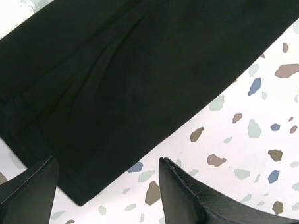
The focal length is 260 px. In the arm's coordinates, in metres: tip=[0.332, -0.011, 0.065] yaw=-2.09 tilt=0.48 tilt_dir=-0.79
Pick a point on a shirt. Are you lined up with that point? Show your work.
Shirt: at (124, 71)
Going straight down, the gripper lands at: (100, 126)
Gap right in the image ≈ 0.018 m
Gap up in the image ≈ 0.041 m
Image right, in the arm's axes = (cos(yaw), sin(yaw)) = (cos(-2.09), sin(-2.09)) = (-0.496, -0.868)
Image up, in the arm's axes = (-sin(yaw), cos(yaw)) = (0.868, -0.496)
Move = gap right × image right + gap up × image up = 0.018 × (-0.496, -0.868) + 0.041 × (0.868, -0.496) = (0.027, -0.036) m
New position = tip + move = (0.332, -0.011) + (0.027, -0.036) = (0.359, -0.047) m
Length of the move = √(0.027² + (-0.036)²) = 0.045 m
Lined up (within 0.02 m)? 0.045 ≥ 0.02, so no
